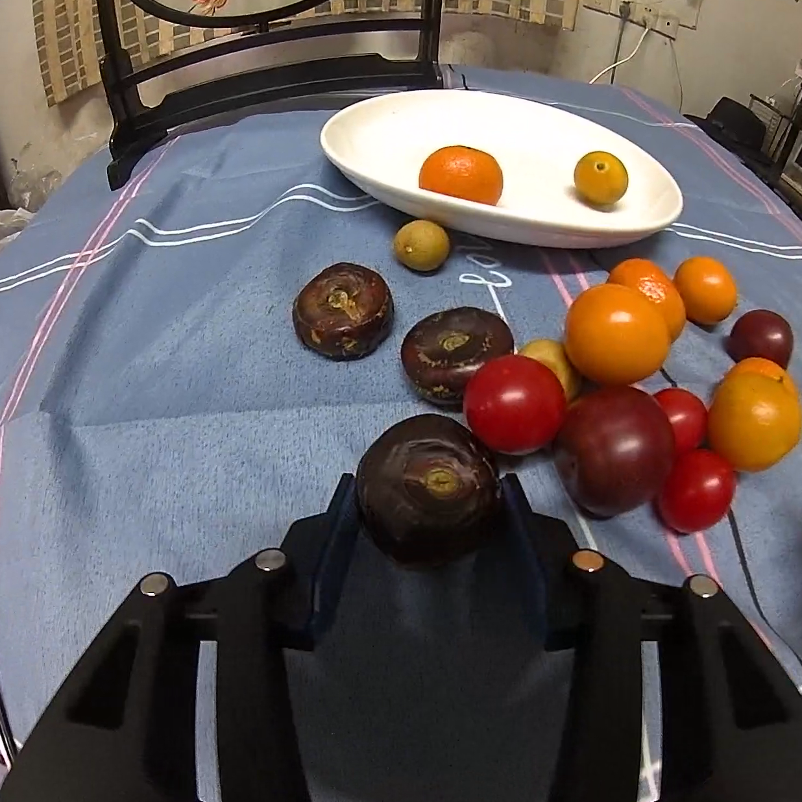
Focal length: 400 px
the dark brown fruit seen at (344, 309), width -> The dark brown fruit seen at (344, 309): about 4.1 cm.
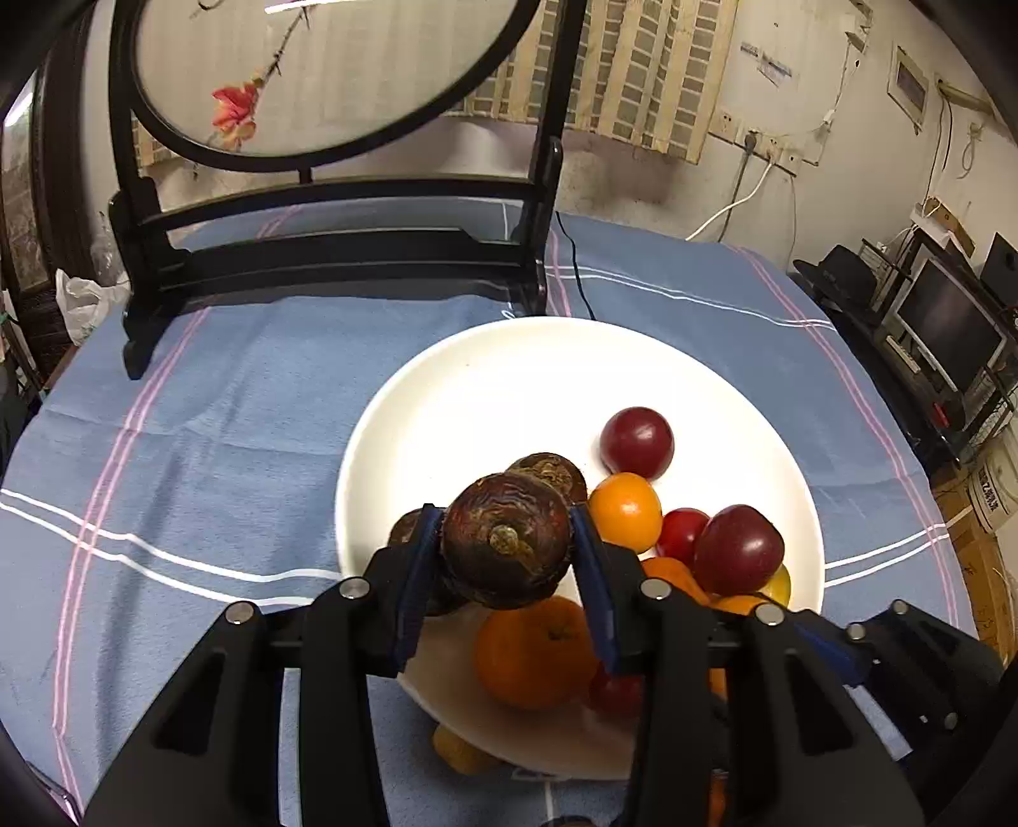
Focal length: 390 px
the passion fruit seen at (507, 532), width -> The passion fruit seen at (507, 532): about 3.6 cm.
